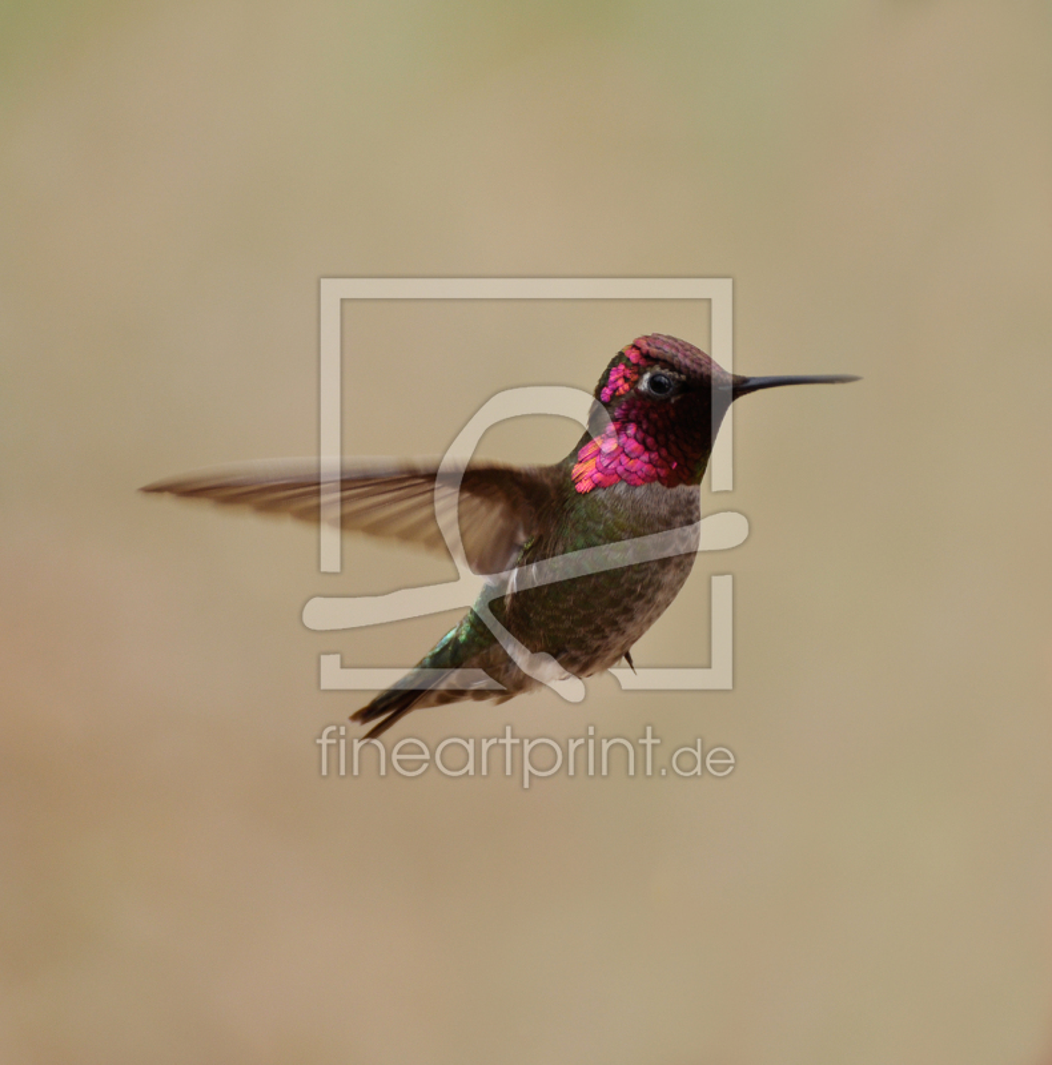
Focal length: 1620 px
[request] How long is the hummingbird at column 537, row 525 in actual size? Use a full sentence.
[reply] The length of the hummingbird at column 537, row 525 is about 10.0 cm.
